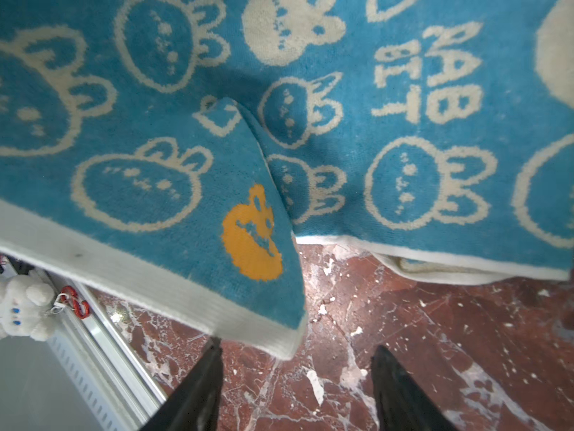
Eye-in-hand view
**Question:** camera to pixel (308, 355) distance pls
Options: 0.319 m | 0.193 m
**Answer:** 0.193 m

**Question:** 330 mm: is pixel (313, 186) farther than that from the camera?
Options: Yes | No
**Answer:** No

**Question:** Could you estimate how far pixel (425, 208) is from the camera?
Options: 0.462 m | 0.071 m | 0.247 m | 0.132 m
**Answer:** 0.132 m

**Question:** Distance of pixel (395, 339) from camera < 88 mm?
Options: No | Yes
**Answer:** No

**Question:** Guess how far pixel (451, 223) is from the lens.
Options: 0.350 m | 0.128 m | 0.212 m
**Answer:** 0.128 m

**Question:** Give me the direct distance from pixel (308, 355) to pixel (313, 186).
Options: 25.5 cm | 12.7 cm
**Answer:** 12.7 cm

